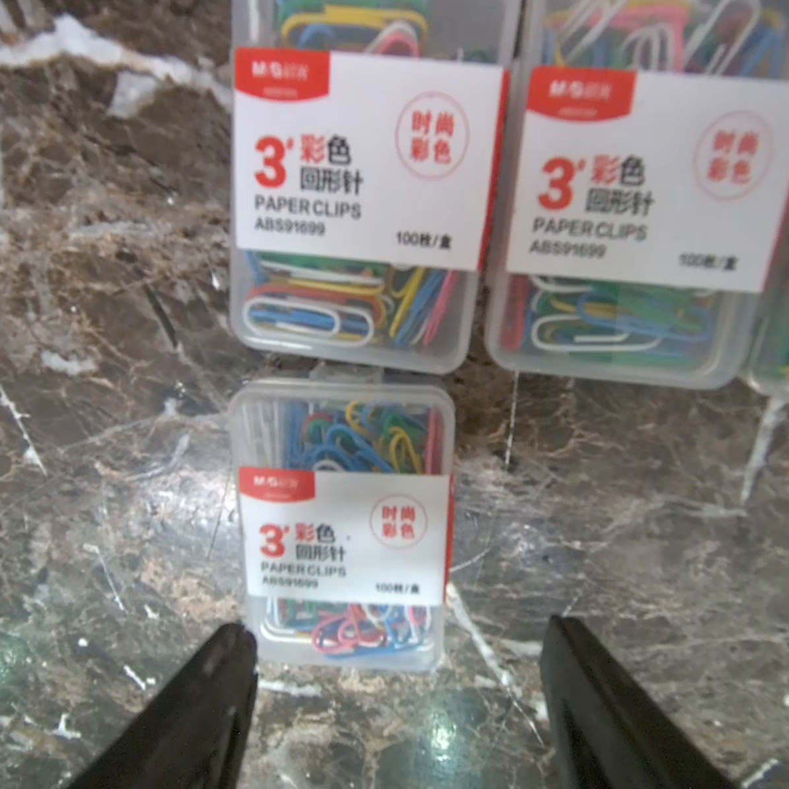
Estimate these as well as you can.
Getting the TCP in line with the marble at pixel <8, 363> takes 4 in to the left and 2 in up.
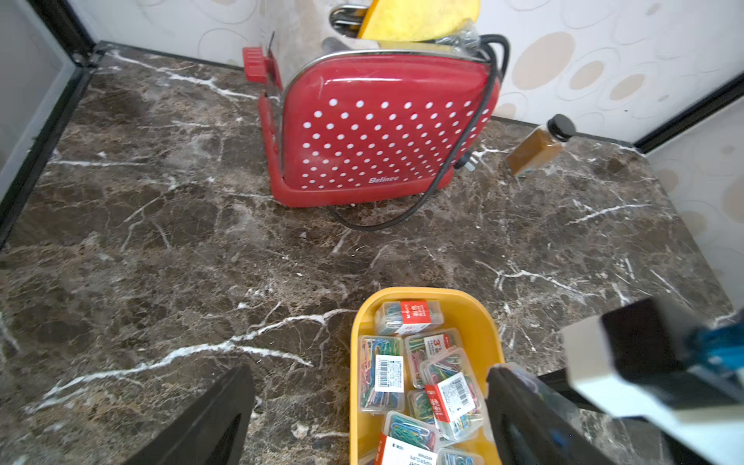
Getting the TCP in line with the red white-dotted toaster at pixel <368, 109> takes 0 in to the left and 3 in up.
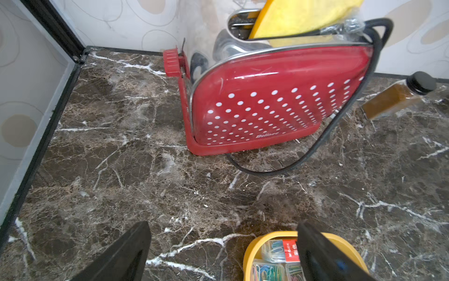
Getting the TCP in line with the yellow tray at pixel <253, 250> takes 2 in to the right and 5 in down.
